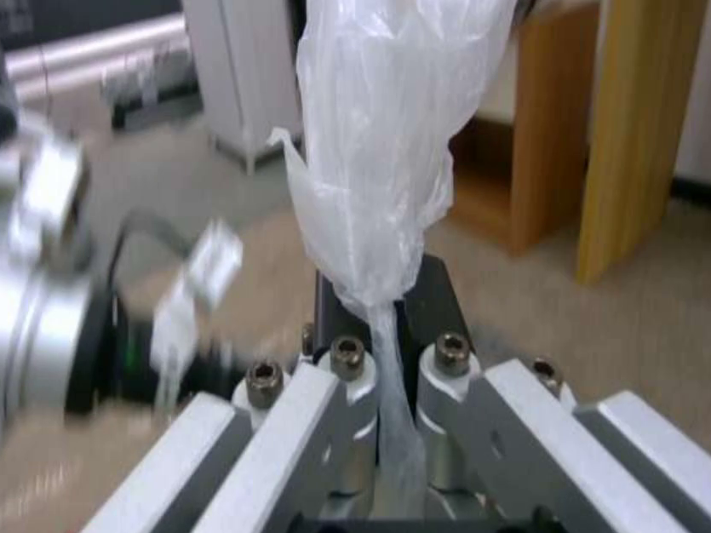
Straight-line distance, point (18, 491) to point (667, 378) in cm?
~118 centimeters
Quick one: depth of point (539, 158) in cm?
~104 centimeters
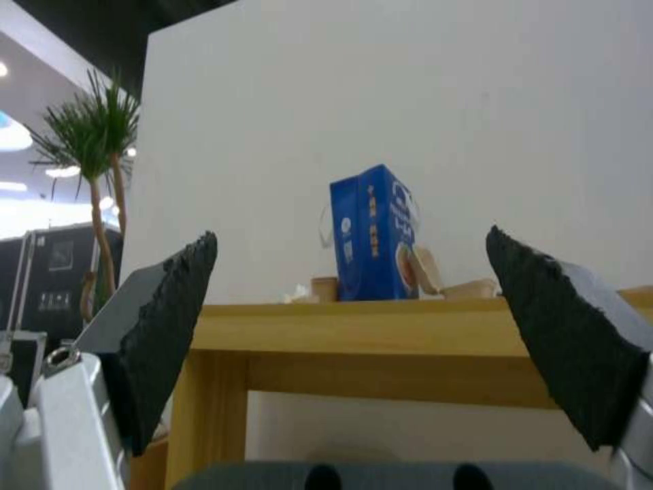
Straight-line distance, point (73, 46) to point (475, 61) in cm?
~507 centimeters
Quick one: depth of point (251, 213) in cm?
~159 centimeters
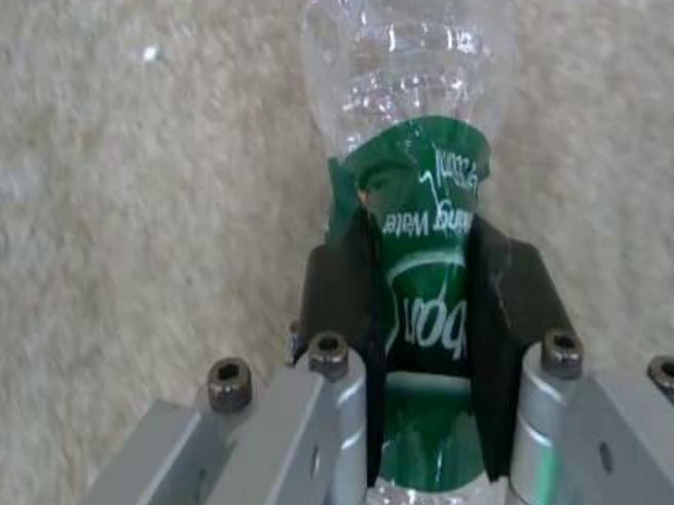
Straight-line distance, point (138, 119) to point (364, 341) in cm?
~13 centimeters
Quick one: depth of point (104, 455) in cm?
~19 centimeters
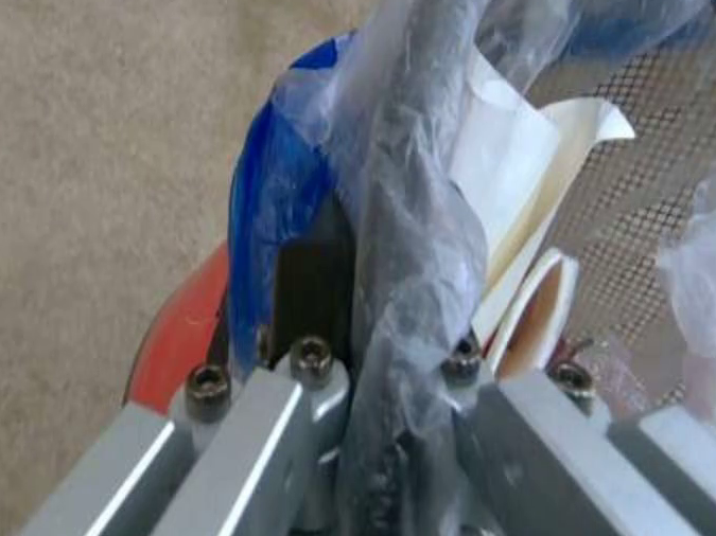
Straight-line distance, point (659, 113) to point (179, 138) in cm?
~47 centimeters
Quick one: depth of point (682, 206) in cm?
~20 centimeters
